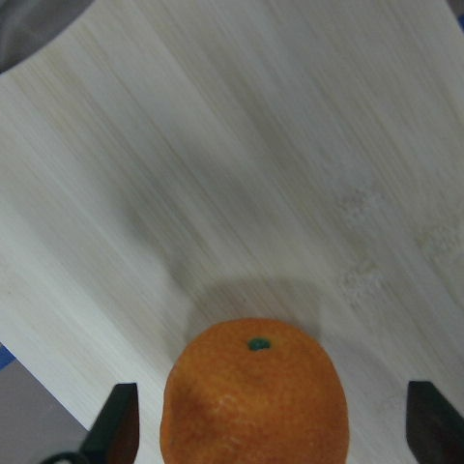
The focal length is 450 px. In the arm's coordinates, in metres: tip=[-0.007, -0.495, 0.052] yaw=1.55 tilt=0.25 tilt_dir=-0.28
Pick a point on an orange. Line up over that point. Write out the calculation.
Orange: at (254, 391)
Going straight down, the gripper lands at: (269, 394)
Offset right in the picture ≈ -0.004 m
Offset up in the picture ≈ 0.013 m
Picture right, in the arm's axes = (cos(yaw), sin(yaw)) = (cos(1.55), sin(1.55)) = (0.021, 1.000)
Picture up, in the arm's axes = (-sin(yaw), cos(yaw)) = (-1.000, 0.021)
Move = offset right · picture right + offset up · picture up = -0.004 · (0.021, 1.000) + 0.013 · (-1.000, 0.021) = (-0.013, -0.004) m
Target = tip + move = (-0.007, -0.495) + (-0.013, -0.004) = (-0.020, -0.499) m
Distance to move = √((-0.013)² + (-0.004)²) = 0.014 m
Lined up before the move (within 0.02 m)? 0.014 < 0.02, so yes
